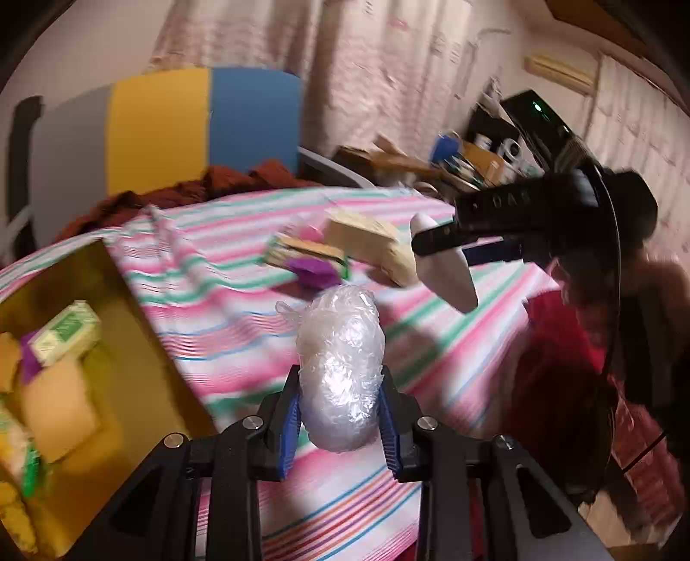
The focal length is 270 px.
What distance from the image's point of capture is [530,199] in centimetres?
10.3

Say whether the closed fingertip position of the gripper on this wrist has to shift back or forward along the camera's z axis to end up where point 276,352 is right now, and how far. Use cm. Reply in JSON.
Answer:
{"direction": "forward", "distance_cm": 9.3}

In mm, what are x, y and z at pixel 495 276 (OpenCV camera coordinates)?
(300, -47, 444)

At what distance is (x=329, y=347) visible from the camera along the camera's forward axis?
10.4cm

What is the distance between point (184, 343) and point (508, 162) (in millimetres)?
2724

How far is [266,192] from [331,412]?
501mm

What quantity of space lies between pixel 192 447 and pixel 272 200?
48.0cm

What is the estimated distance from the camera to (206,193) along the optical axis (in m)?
0.654

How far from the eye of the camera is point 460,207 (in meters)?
0.131

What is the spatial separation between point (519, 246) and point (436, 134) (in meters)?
1.784

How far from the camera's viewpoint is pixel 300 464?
6.10 inches

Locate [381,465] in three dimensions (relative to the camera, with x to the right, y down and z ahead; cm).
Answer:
(3.1, 11.9, 16.5)

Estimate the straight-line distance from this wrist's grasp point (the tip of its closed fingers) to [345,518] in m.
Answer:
0.107

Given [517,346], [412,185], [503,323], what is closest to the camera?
[517,346]

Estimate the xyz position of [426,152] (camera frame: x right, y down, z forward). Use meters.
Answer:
(0.600, -1.022, 1.539)

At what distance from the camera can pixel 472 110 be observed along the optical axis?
165.9cm

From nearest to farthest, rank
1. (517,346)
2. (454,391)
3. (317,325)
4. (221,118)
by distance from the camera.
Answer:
(317,325)
(454,391)
(517,346)
(221,118)

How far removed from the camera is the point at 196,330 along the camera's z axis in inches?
8.63

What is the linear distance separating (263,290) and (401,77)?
1.428 meters

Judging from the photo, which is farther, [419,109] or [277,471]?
[419,109]

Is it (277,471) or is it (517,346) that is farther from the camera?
(517,346)

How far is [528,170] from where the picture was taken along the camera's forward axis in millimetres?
1966

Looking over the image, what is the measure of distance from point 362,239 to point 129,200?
0.598 meters

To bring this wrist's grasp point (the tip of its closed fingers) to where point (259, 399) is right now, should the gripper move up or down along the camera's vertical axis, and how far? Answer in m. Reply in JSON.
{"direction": "down", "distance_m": 0.040}

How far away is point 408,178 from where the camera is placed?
114.5cm

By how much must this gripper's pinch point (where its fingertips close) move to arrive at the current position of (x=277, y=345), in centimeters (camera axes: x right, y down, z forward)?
(-5.4, 0.4, 9.9)

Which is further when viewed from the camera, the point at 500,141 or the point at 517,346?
the point at 500,141
